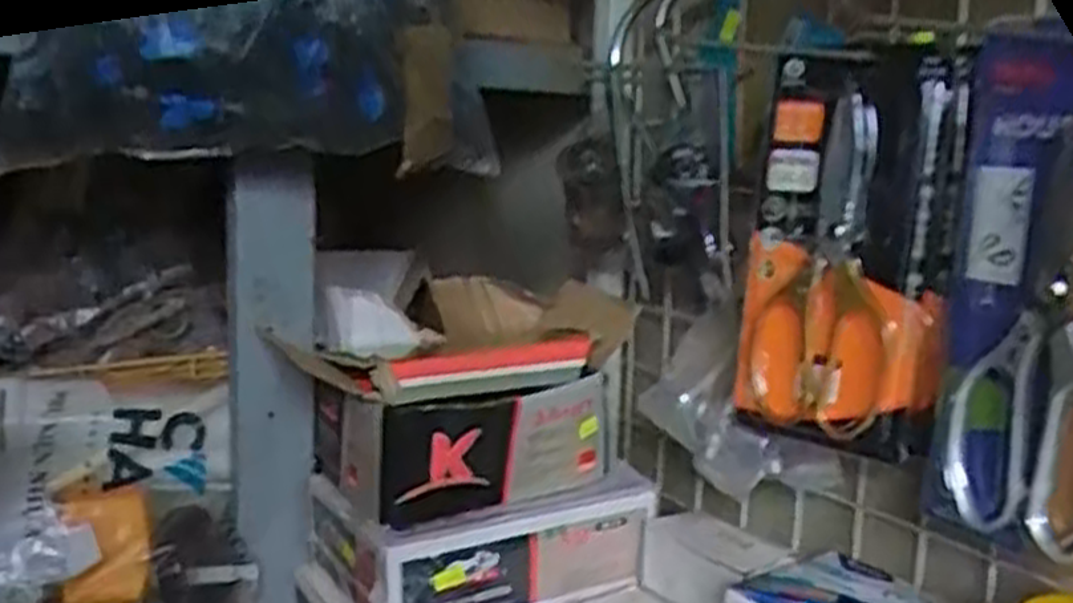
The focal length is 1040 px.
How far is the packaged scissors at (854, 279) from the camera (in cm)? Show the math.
Edges: (896, 45), (851, 452)
Actual size across the line of sight ≈ 24.1 cm
Size in pixels = √((896 - 851)² + (452 - 45)²) = 409 px
Depth = focal length × actual size / size in pixels = 1040 × 24.1 / 409 = 61.3 cm
